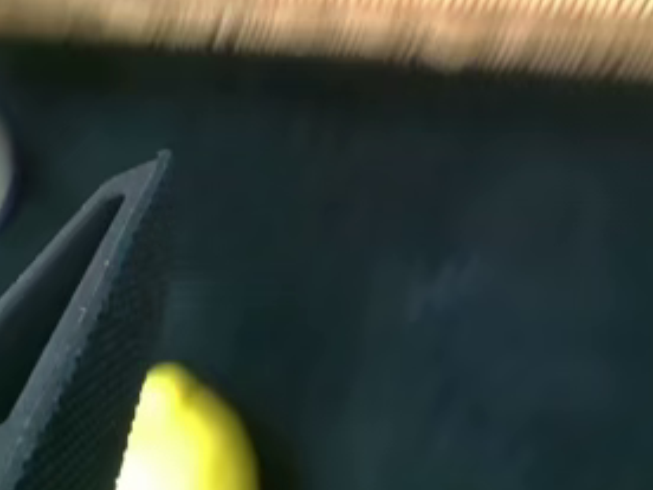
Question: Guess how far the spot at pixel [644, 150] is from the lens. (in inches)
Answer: 10.1 inches or so.

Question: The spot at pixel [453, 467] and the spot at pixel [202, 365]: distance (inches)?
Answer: Roughly 3.8 inches in a straight line.

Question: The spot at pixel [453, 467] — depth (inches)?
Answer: Roughly 10.4 inches.

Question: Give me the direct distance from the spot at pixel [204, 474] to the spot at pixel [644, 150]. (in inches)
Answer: Straight line: 7.1 inches.

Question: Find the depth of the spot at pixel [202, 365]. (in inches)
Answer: Its depth is about 11.1 inches.

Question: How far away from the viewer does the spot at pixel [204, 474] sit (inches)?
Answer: Around 9.3 inches.

